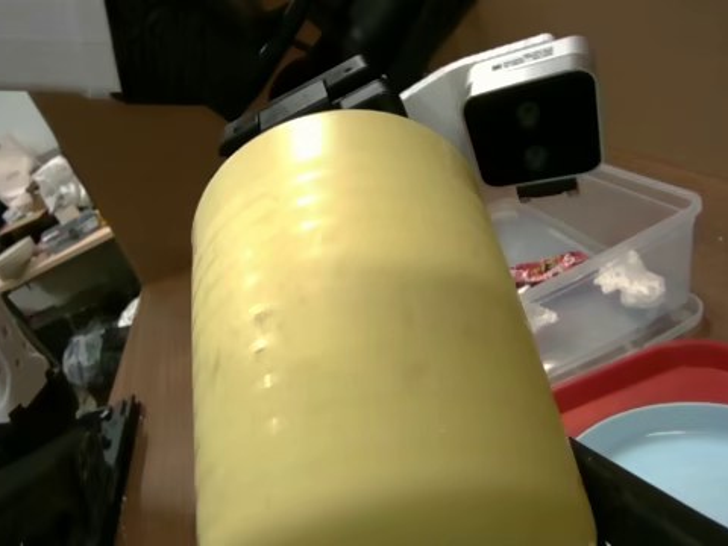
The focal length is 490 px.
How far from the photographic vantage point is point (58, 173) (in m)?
1.630

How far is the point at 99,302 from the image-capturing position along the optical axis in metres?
1.947

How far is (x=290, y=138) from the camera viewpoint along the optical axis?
0.314 ft

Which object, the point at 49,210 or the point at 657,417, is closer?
the point at 657,417

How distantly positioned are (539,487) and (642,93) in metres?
0.687

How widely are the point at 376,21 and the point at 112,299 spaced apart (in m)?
2.041

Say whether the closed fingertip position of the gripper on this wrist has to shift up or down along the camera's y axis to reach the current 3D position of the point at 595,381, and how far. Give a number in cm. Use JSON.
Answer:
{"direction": "down", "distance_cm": 4.9}

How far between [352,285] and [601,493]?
48mm

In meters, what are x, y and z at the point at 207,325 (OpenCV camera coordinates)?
(-0.027, 0.009, 0.083)

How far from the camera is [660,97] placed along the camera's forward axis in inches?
23.70

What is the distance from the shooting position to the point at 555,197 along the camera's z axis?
22.86 inches

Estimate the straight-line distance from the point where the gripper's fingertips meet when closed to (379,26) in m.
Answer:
0.195

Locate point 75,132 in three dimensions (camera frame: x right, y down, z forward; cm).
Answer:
(-47.5, -23.1, 76.2)

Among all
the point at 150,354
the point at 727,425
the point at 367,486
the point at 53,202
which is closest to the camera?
the point at 367,486

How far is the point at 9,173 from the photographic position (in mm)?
1718

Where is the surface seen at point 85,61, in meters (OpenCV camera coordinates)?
(-0.133, -0.101, 0.221)

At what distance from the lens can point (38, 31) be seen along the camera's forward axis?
0.216 meters

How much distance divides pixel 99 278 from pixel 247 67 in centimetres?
197.3

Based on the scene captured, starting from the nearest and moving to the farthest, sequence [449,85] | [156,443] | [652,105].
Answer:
[449,85] → [156,443] → [652,105]

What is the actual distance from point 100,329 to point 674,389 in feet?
6.185

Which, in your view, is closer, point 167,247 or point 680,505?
point 680,505

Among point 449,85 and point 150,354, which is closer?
point 449,85

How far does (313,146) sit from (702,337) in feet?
1.416

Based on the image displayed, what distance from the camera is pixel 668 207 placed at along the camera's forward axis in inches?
16.13

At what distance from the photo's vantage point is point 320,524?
0.057m

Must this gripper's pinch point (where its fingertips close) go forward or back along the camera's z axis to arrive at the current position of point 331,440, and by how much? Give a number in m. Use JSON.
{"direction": "back", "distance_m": 0.033}

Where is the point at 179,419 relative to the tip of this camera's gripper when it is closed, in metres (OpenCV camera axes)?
(-0.203, 0.134, 0.453)
